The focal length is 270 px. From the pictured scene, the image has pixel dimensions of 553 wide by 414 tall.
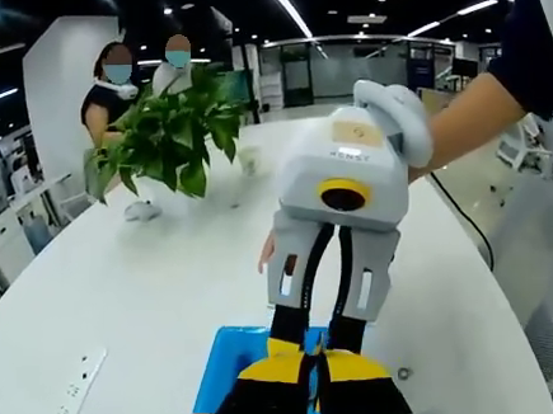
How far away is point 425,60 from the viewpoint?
4.792m

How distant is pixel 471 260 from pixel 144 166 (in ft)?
2.018

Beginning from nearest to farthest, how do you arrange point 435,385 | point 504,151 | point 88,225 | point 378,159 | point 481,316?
point 378,159 → point 435,385 → point 481,316 → point 88,225 → point 504,151

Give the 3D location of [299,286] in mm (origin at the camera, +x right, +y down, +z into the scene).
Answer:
(14, 50, 164)

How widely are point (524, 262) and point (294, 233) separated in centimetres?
35.6

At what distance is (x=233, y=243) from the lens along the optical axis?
499mm

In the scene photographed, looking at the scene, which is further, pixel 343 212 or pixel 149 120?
pixel 149 120

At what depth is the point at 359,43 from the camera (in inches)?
201.79

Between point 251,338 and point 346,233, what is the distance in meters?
0.164

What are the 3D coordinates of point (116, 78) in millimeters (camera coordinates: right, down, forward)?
(-894, -715, 1151)

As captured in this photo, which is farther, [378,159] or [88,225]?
[88,225]

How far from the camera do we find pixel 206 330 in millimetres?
320

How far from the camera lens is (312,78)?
18.858 ft

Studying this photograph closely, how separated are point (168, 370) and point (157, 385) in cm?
2.7

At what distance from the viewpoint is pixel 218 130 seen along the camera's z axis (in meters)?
0.543

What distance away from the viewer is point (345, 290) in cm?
16.1

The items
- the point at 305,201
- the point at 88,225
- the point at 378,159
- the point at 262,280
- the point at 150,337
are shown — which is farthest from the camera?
the point at 88,225

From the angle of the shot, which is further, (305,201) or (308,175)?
(305,201)

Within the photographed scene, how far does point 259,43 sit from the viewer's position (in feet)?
18.493

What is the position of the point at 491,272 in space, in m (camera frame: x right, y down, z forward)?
(0.335, 0.097, 0.311)

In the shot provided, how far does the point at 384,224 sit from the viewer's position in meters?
0.156

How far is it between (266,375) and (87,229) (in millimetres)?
876

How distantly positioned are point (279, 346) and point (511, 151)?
2.322m
